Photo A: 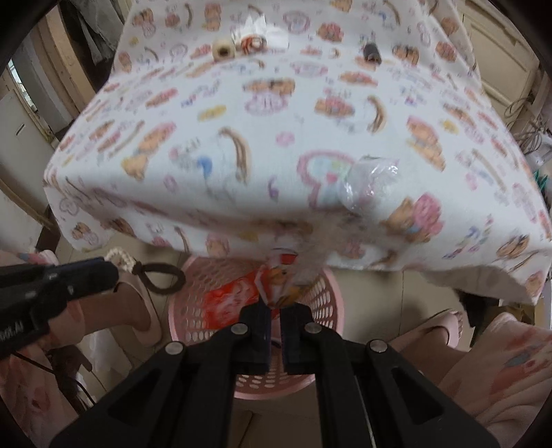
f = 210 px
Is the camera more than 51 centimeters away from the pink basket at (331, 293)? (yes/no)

no

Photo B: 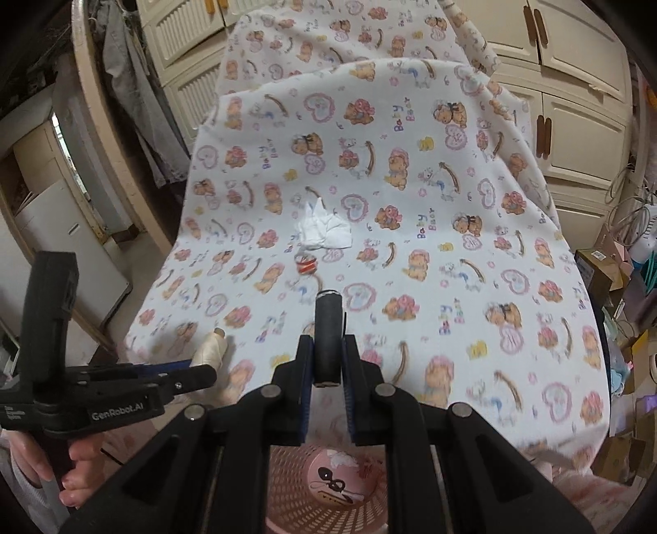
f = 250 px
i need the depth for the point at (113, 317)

about 106.6 centimeters

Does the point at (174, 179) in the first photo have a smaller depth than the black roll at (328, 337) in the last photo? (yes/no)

yes

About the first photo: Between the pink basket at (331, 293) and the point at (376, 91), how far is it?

about 23.9 centimeters

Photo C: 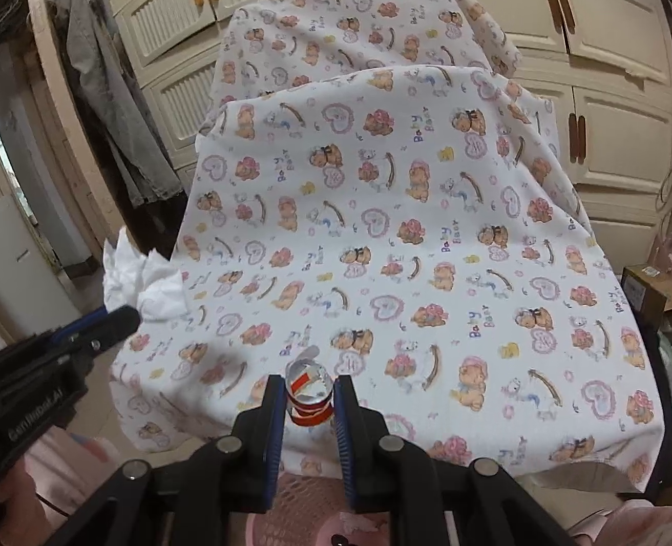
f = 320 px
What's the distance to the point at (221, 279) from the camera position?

about 40.4 centimeters

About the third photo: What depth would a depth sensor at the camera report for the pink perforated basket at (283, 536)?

about 34.5 centimeters

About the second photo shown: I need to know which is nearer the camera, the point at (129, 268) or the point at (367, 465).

the point at (367, 465)

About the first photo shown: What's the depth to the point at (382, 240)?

about 10.4 centimeters

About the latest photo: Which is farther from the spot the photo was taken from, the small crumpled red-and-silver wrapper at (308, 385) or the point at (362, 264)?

the point at (362, 264)

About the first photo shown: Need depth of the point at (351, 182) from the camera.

about 8.2 centimeters

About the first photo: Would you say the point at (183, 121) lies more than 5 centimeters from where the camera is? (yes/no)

yes

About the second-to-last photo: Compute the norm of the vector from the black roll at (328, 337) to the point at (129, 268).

about 195.5 centimeters

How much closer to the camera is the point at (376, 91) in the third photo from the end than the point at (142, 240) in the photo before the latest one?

162.7 centimeters

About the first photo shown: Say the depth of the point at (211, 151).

about 9.5 centimeters

